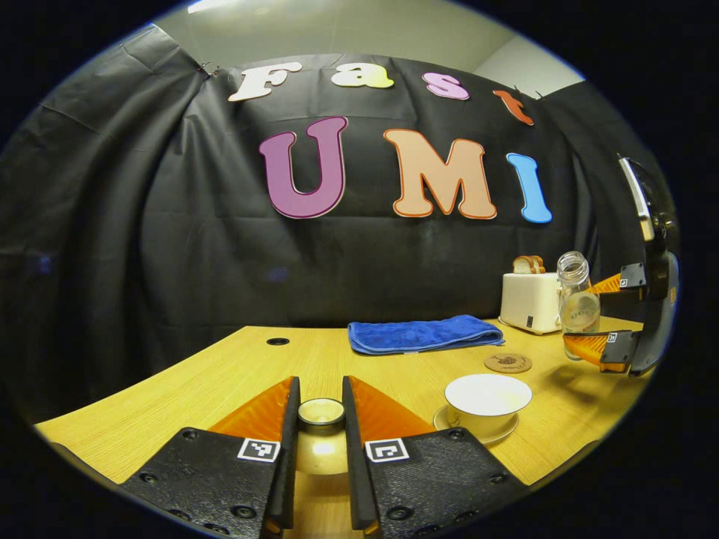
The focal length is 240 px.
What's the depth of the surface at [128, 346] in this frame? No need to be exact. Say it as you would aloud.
fourteen inches
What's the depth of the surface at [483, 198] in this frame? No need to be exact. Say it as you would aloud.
twenty-four inches
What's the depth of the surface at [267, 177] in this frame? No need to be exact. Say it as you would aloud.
twenty-four inches
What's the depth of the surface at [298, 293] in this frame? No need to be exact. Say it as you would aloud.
twenty-five inches
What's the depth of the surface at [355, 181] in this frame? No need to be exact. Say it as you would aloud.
twenty-four inches
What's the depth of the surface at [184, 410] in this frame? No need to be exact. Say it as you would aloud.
seven inches
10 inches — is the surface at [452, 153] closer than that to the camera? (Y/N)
N
